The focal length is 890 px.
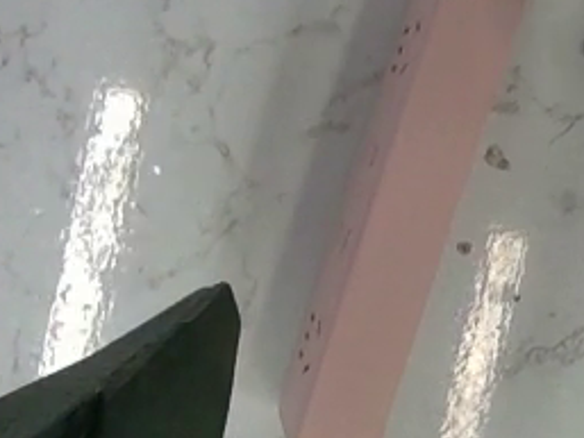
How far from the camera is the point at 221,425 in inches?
5.78

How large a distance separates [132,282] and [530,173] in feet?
0.461

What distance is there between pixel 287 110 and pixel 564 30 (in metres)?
0.102

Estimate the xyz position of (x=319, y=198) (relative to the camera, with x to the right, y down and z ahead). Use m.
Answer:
(0.010, -0.007, 0.307)

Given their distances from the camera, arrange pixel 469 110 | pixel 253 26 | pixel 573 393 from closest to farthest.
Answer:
pixel 469 110, pixel 253 26, pixel 573 393

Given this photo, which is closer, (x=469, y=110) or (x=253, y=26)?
(x=469, y=110)

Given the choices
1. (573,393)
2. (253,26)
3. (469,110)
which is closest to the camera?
(469,110)

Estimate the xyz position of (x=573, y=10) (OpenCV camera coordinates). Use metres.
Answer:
(0.099, -0.074, 0.303)

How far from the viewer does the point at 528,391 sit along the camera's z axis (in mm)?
319

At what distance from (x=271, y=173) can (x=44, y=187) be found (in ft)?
0.235

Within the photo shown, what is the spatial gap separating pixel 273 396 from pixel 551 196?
0.394ft

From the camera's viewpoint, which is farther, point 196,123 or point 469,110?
point 196,123

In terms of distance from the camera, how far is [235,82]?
0.301 meters

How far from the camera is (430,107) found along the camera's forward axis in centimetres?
26.2

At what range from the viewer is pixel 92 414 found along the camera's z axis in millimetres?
98

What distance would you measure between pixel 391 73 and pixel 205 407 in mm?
175

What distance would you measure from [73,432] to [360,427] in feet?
0.627

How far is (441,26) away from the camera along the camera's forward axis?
0.258 m

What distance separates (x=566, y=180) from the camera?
31.0 cm

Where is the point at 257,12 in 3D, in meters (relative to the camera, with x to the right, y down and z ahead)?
(-0.010, -0.068, 0.299)

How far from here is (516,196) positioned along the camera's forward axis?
0.310 meters

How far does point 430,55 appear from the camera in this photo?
0.259m

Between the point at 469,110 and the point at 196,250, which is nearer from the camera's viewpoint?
the point at 469,110
